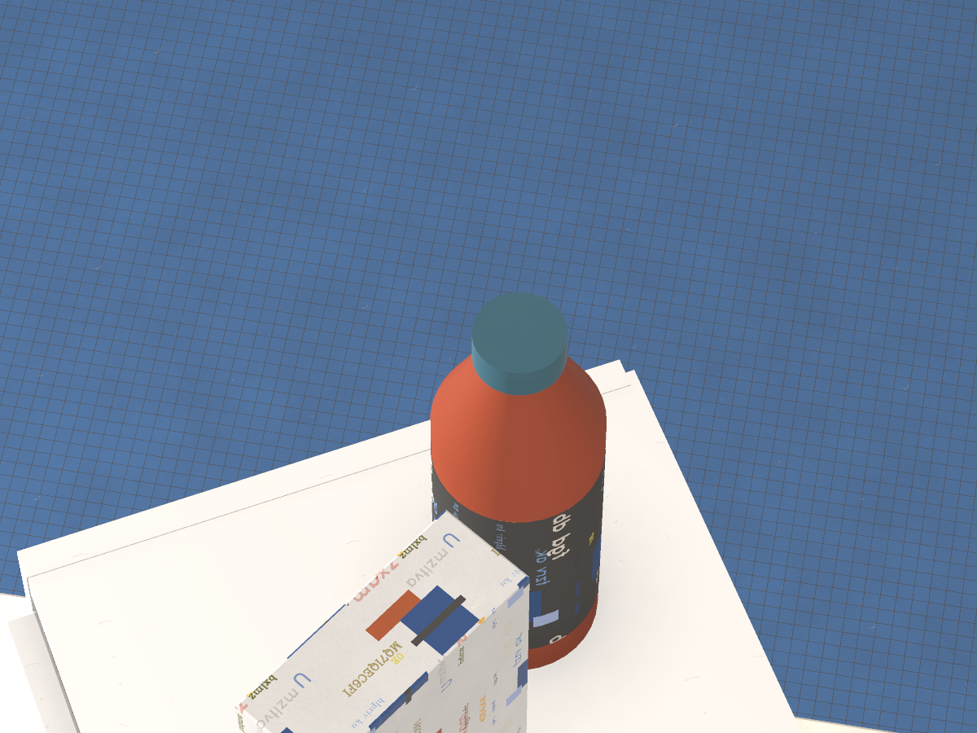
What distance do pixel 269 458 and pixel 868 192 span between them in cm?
53.2

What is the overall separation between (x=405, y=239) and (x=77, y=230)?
10.26 inches

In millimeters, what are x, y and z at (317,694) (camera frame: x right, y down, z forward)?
(-50, 97, 1198)

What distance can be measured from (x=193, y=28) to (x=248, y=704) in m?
2.174

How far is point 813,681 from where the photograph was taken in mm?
3015

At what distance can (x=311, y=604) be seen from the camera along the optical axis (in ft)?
4.630

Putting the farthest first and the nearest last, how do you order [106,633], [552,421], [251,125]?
[251,125]
[106,633]
[552,421]

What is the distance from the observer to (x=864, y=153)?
326.6 cm

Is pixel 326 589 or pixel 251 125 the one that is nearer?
pixel 326 589

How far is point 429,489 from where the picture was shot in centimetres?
143.6

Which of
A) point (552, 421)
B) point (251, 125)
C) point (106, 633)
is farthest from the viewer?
point (251, 125)

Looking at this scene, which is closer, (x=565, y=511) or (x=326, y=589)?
(x=565, y=511)

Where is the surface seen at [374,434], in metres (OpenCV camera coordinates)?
(-0.088, 0.052, 3.127)

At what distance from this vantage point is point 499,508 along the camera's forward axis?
1304 mm

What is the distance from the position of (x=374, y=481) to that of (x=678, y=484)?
107 mm

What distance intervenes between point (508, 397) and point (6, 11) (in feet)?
6.971

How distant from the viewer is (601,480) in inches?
52.26

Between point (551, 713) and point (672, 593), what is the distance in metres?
0.063

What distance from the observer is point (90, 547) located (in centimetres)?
142.3

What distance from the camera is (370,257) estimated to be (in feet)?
10.540

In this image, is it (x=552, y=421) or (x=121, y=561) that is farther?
(x=121, y=561)

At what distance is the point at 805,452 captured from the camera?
3.119 m

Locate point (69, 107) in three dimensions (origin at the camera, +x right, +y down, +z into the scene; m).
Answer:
(-0.339, -0.209, 3.289)
